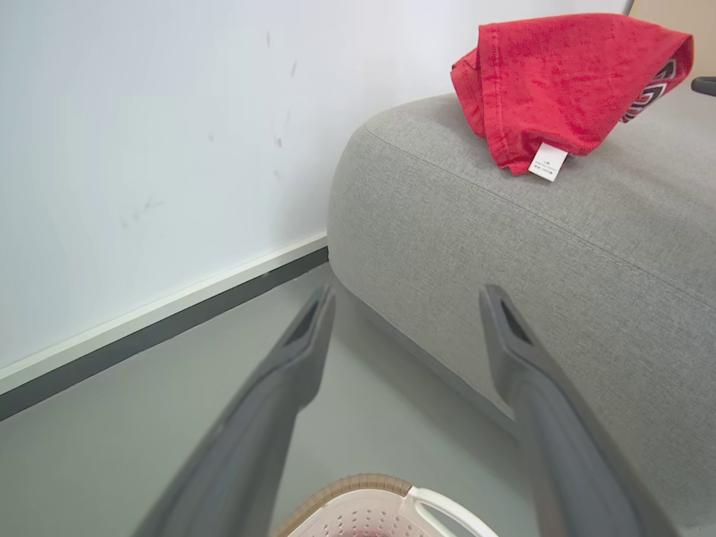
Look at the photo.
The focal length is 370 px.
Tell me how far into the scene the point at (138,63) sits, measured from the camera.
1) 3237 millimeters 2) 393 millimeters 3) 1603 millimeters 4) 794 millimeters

2)

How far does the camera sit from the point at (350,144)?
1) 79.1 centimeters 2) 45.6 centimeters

2)

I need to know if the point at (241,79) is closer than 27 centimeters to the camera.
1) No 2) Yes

1)

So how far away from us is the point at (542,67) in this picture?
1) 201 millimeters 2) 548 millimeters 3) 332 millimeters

3)

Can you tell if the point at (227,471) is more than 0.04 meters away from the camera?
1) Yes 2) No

1)

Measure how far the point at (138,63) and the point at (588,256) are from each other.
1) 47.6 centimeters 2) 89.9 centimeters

1)

